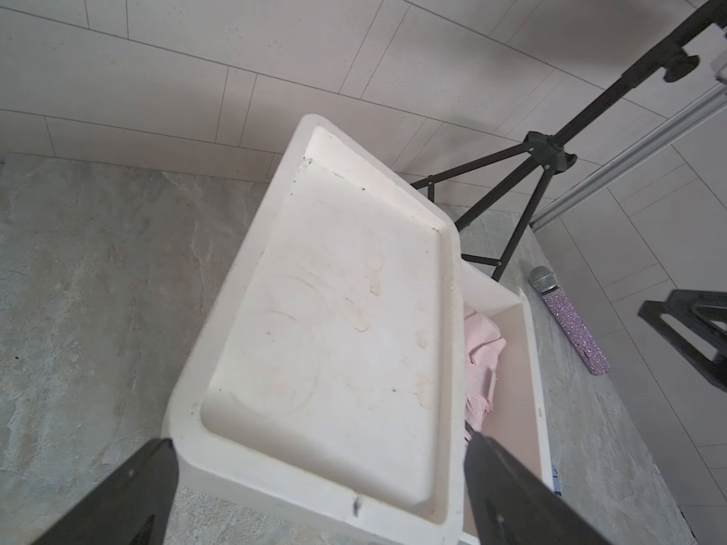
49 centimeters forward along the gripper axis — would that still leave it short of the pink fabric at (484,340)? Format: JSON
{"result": false}
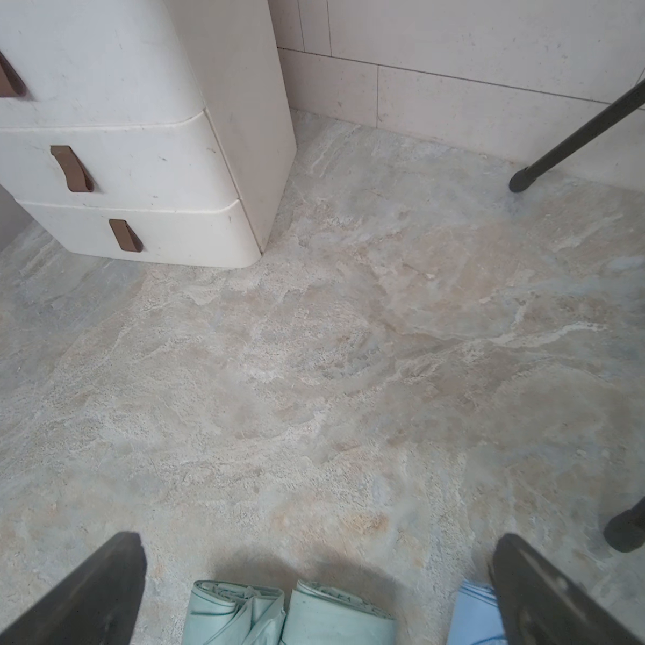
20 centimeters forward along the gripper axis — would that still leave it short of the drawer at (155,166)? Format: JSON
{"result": true}
